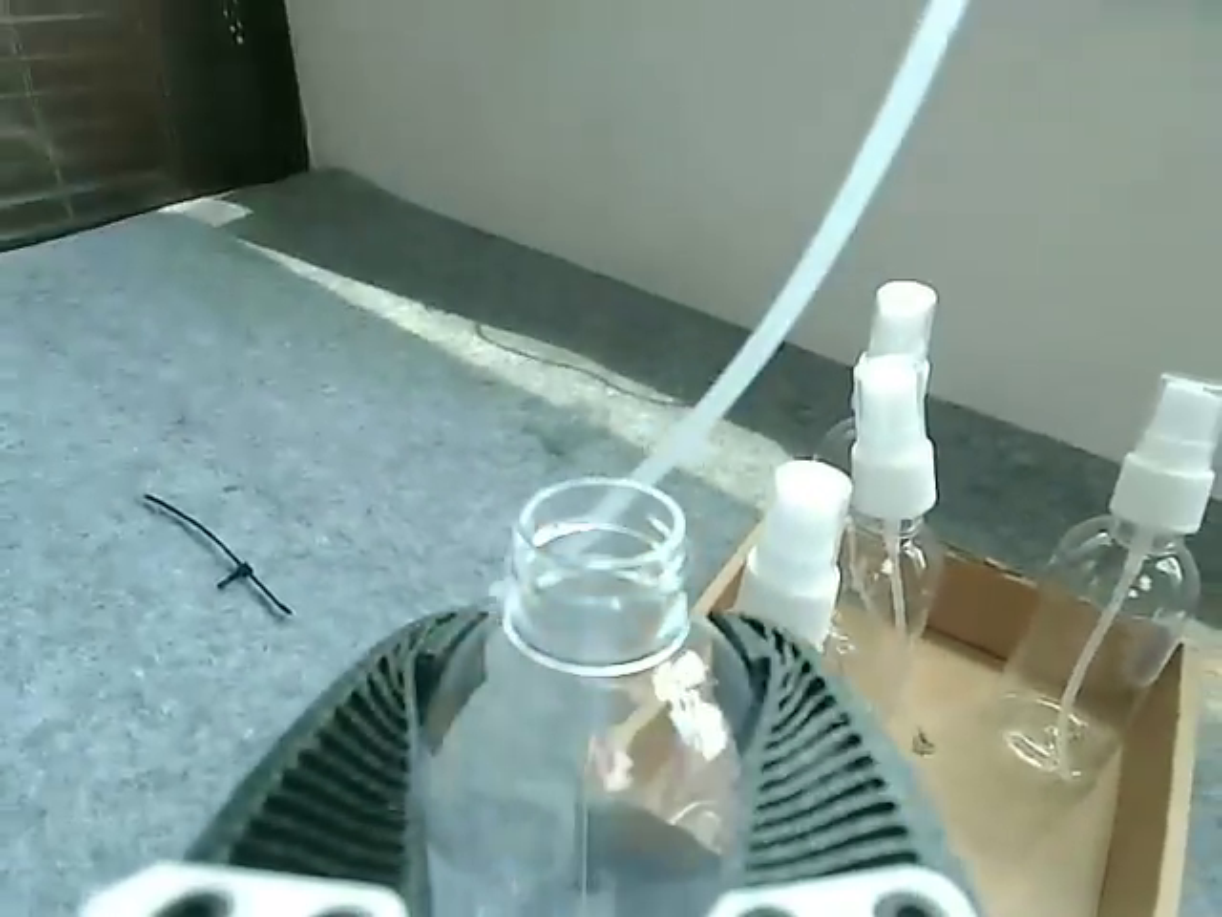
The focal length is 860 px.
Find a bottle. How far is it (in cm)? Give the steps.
Location: (791, 574)
Edges: (759, 540), (837, 559)
Size in the image = √((837 - 759)² + (559 - 540)²) = 80 px
True size ≈ 1.8 cm
Distance from the camera = focal length × true size / size in the image = 860 × 1.8 / 80 = 19.4 cm
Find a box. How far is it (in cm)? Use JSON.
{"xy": [1110, 860], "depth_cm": 26.8}
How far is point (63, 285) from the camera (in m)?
0.550
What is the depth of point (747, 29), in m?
0.461
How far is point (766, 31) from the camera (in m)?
0.455
